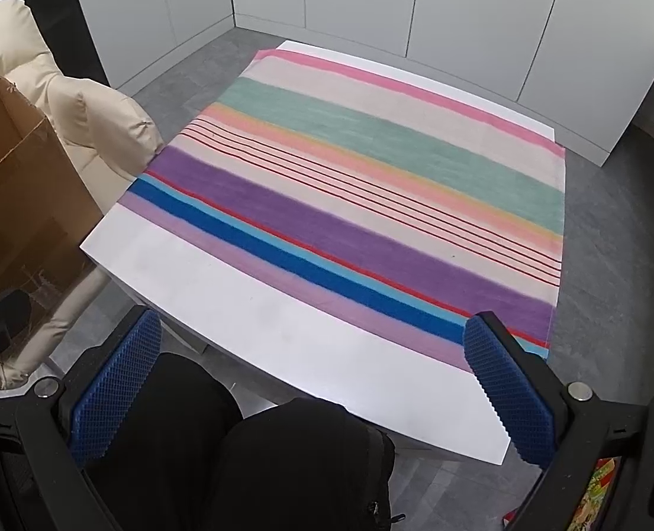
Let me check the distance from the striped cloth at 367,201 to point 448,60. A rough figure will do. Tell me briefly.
roughly 1.06 metres
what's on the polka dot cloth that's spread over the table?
the cloth is actually striped rather than polka dot, and nothing is sitting on it.
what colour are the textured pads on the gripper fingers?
the textured pads are blue.
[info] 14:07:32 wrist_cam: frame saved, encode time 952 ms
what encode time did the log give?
952 ms
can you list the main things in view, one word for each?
cloth, table, chair, box, cabinets, backpack, gripper
